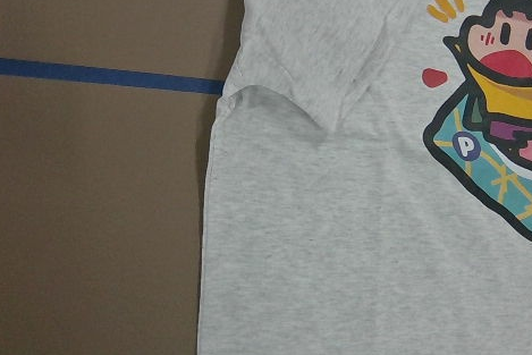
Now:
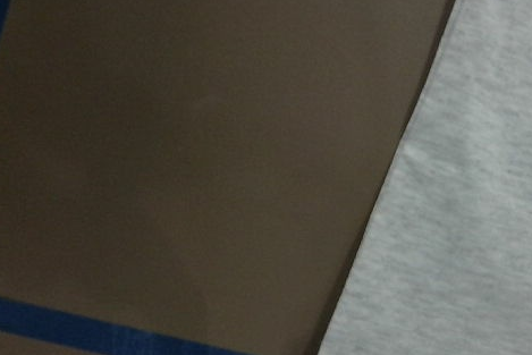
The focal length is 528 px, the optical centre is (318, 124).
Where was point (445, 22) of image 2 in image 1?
out of view
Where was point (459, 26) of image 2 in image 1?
out of view
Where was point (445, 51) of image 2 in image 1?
out of view
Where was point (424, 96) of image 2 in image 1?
out of view
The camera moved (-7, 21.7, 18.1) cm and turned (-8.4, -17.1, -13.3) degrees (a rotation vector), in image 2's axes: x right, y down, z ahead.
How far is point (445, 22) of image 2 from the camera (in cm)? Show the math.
In image 1: out of view, so can't triangulate
Depth by eye ≈ 16.6 cm
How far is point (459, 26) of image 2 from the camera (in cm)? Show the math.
In image 1: out of view, so can't triangulate
Depth by eye ≈ 16.5 cm
